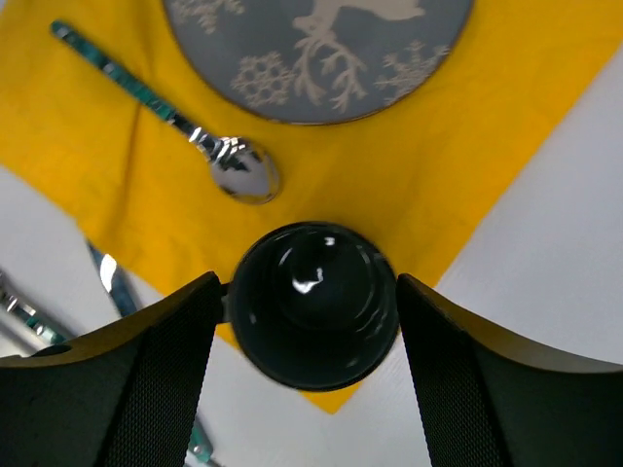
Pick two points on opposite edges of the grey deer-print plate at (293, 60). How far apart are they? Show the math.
Real span ≈ 16.7 cm
Opposite edges: (191, 61), (441, 61)
Apparent span = 441 − 191 = 250 px
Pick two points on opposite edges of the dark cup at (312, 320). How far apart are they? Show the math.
Real span ≈ 8.8 cm
Opposite edges: (312, 222), (312, 390)
Apparent span = 390 − 222 = 168 px
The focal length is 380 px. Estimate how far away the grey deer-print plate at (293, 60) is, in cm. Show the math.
Depth = focal length × real span ÷ apparent span = 380 × 16.7 ÷ 250 = 25.4 cm
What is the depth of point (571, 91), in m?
0.247
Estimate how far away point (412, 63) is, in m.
0.250
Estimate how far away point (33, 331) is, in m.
0.305
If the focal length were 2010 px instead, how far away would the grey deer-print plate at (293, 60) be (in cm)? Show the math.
Depth = focal length × real span ÷ apparent span = 2010 × 16.7 ÷ 250 = 134.3 cm
